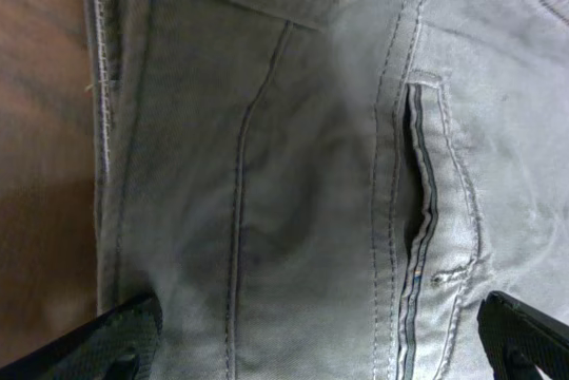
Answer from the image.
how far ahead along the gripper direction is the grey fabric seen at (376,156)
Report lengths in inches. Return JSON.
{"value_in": 2.4}
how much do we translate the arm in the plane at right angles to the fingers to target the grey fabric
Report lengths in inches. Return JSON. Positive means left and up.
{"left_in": -0.9, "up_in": 0.9}
